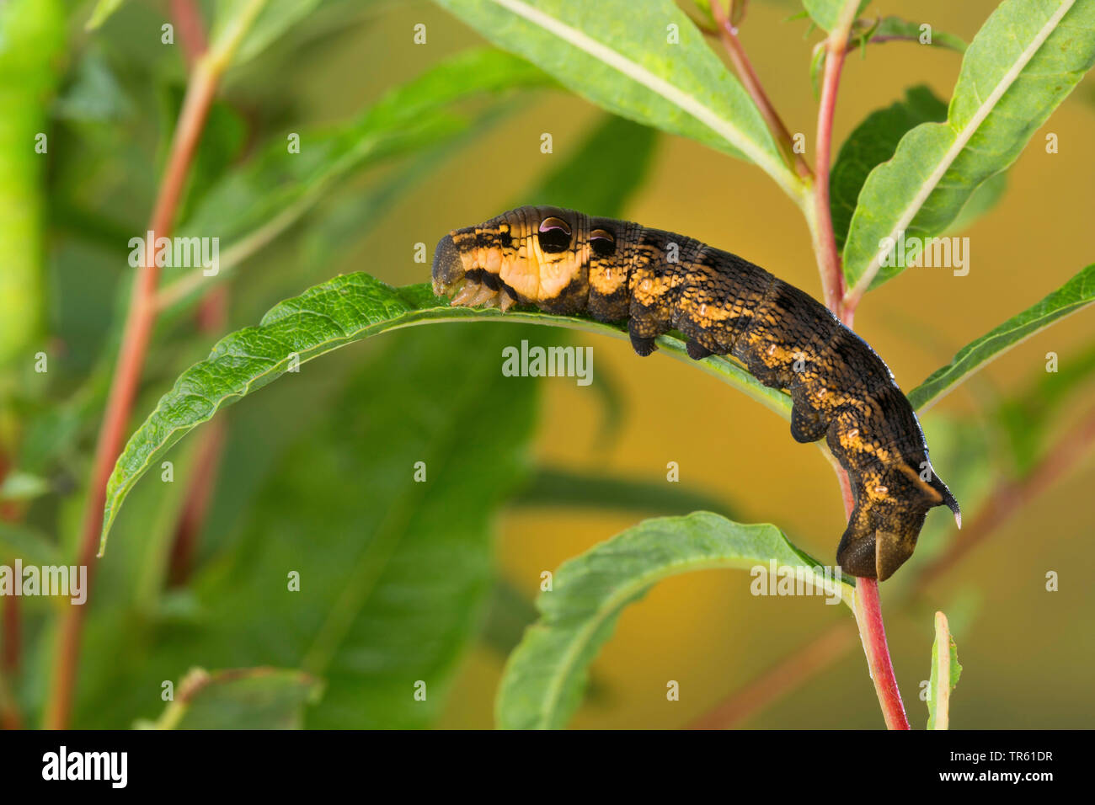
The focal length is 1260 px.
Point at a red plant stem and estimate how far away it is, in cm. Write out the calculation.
Pixel: (126, 379)
Edge pixels: (50, 724), (203, 61)
Size in pixels = sqrt((203 - 50)^2 + (724 - 61)^2) = 680 px
True size ≈ 10.4 cm
Distance from the camera = focal length * true size / size in pixels = 1260 * 10.4 / 680 = 19.3 cm
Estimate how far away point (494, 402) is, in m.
0.222
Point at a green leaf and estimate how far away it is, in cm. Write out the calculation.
Pixel: (313, 338)
Edge pixels: (160, 399), (778, 393)
Size in pixels = sqrt((778 - 160)^2 + (399 - 393)^2) = 618 px
True size ≈ 6.4 cm
Distance from the camera = focal length * true size / size in pixels = 1260 * 6.4 / 618 = 13.0 cm
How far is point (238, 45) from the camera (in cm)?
18.7
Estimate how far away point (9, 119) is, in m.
0.198
